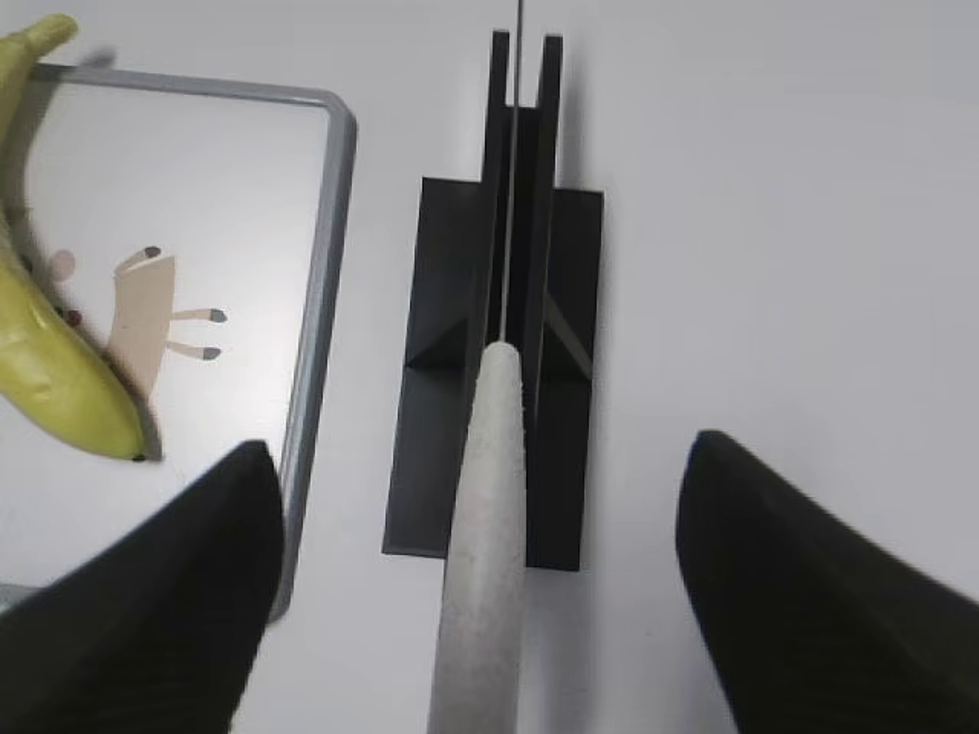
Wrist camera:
Lining up with the stand seen at (491,306) — what's the left/right and up/down move for the gripper? Move the gripper 0.003 m to the right and 0.002 m up.
Say the depth of the handle seen at (487,522). Close to 0.166 m.
What's the distance to the stand seen at (491,306) from the camera position? 0.190 m from the camera.
For a straight-on approach to the handle seen at (487,522), what lateral and vertical repositioning does the gripper need first? It needs 0.001 m to the right and 0.033 m down.
